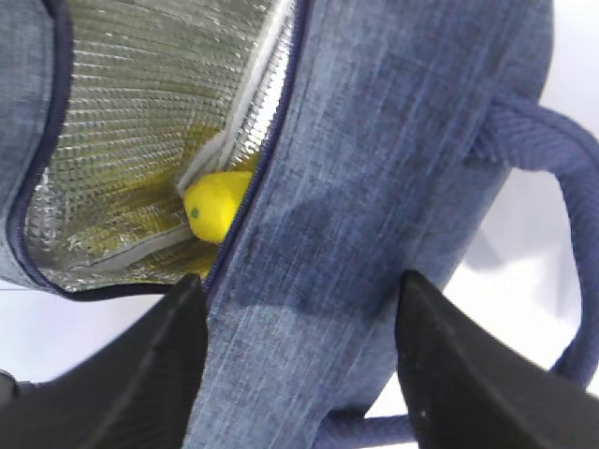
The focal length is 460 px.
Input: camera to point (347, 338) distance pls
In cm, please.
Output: 12.7 cm
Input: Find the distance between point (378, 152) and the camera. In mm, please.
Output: 108 mm
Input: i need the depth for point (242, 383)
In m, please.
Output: 0.131 m
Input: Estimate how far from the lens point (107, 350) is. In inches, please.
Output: 3.2 in
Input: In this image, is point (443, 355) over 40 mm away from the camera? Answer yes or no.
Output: yes
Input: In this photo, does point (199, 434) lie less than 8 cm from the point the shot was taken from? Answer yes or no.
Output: no
